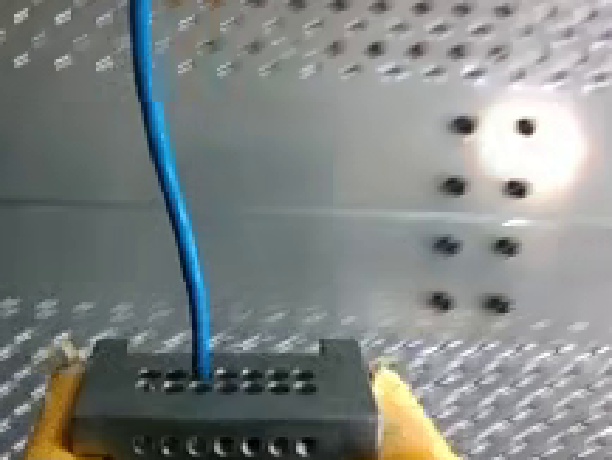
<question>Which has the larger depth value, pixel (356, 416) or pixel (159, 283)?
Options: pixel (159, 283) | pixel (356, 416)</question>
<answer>pixel (159, 283)</answer>
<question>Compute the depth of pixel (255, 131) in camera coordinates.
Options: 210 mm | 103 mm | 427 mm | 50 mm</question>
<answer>427 mm</answer>
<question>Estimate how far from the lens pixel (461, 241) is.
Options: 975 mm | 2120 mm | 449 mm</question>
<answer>449 mm</answer>
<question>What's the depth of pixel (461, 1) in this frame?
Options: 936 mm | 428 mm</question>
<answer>428 mm</answer>
